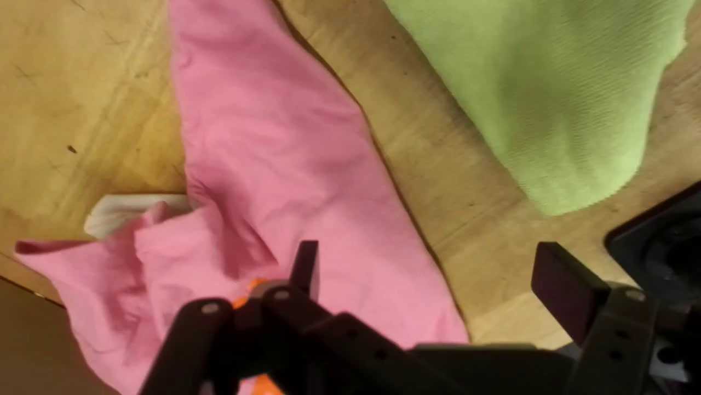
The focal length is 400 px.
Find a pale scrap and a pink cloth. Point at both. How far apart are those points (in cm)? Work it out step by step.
Pale scrap: pixel (117, 214), depth: about 29.6 cm
Pink cloth: pixel (307, 164), depth: about 25.0 cm
Difference in the image plane: about 14.9 cm
Depth difference = 29.6 - 25.0 = 4.6 cm
Distance = sqrt(difference in the image plane^2 + depth difference^2) = sqrt(14.9^2 + 4.6^2) = 15.6 cm
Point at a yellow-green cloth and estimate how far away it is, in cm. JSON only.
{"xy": [563, 87], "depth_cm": 20.2}
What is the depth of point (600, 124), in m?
0.202
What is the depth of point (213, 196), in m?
0.273
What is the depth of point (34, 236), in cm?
32.6
